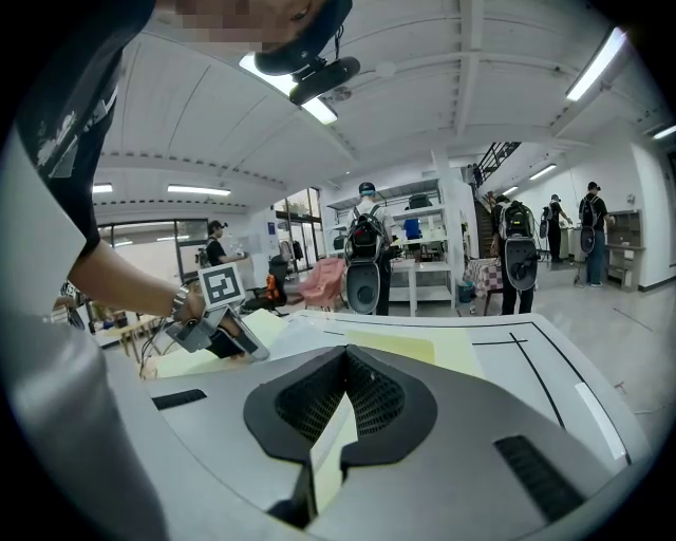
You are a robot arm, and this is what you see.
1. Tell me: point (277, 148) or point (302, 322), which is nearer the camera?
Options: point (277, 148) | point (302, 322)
point (302, 322)
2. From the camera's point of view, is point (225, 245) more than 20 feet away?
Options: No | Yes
No
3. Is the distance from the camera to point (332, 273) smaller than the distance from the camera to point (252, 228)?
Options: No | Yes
Yes
